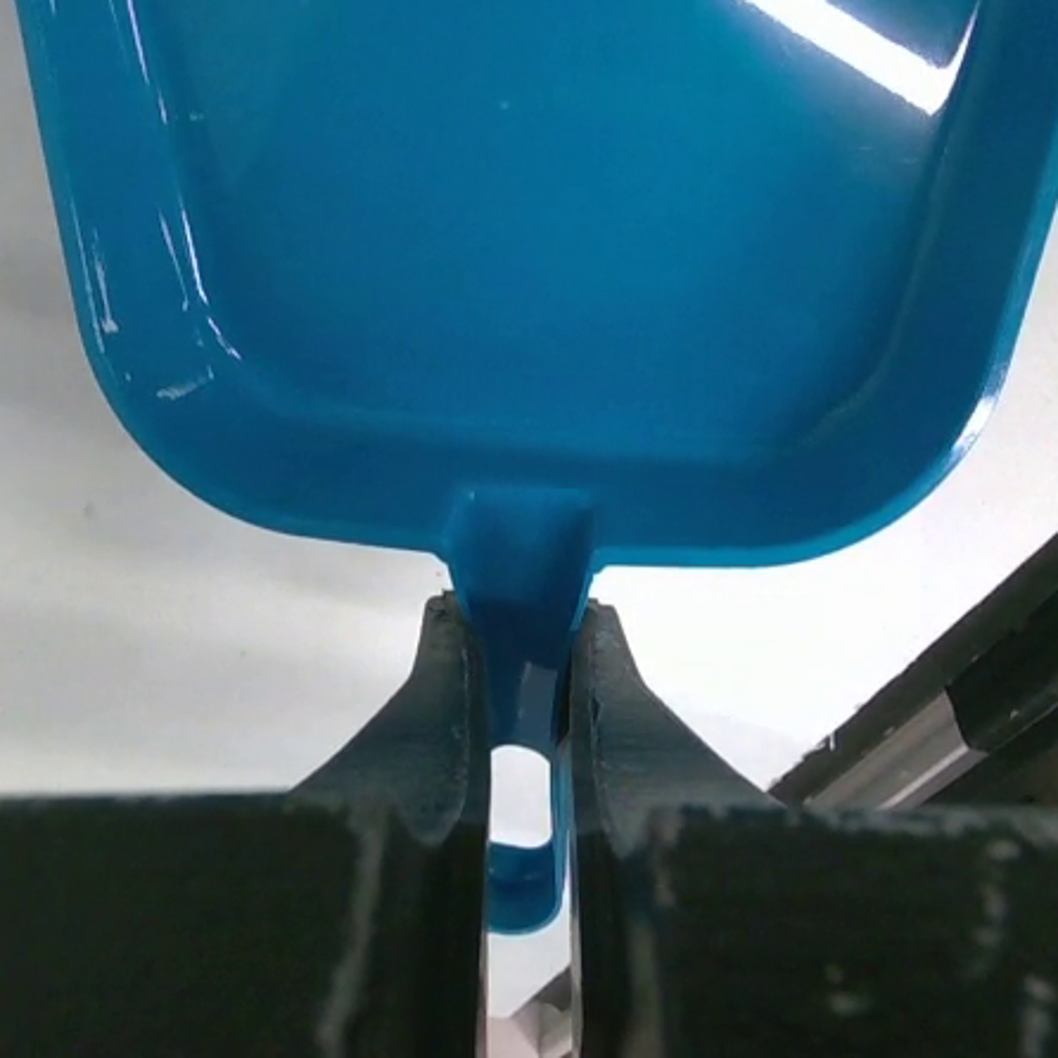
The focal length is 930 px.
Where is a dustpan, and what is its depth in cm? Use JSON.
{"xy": [565, 205], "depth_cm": 13.1}
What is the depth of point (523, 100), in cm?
12.6
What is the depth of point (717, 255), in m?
0.132
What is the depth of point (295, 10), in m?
0.121
